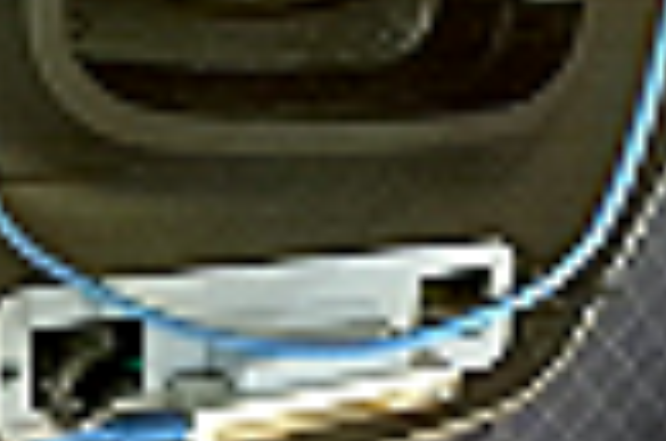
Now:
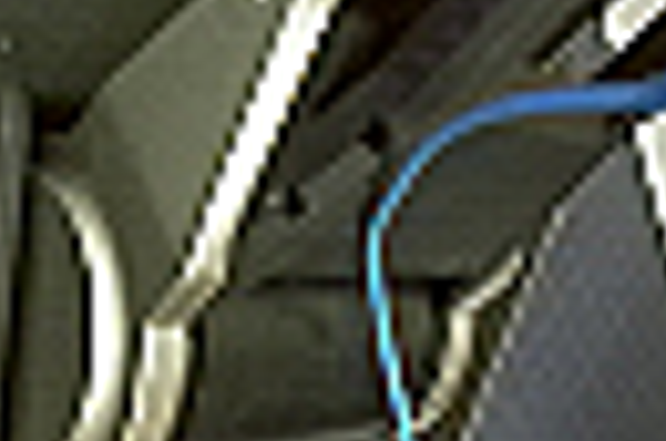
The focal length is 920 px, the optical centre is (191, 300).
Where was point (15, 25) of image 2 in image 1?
out of view
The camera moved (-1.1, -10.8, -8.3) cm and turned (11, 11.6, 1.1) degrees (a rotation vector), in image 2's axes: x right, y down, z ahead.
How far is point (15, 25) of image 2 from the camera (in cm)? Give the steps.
Match in image 1: out of view, so can't triangulate
Depth ~ 36.4 cm
